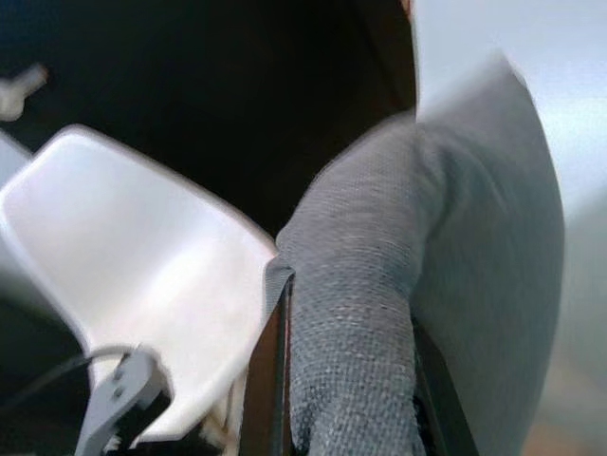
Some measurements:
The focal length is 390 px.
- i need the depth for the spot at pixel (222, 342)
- Around 75.2 centimeters.
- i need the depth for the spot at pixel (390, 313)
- Around 7.3 centimeters.
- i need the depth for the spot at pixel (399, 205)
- Around 10.2 centimeters.
